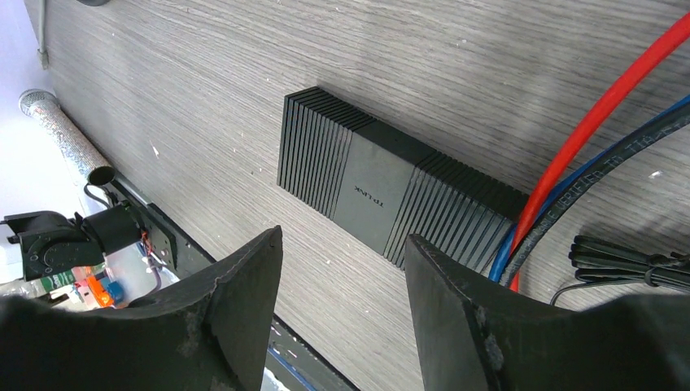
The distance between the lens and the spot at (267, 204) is 31 cm.
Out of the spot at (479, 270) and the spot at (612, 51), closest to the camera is the spot at (612, 51).
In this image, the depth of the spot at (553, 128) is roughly 15 cm.
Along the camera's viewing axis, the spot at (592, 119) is 13 cm out.
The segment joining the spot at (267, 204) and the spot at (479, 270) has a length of 20 cm.
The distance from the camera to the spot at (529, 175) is 16 cm.
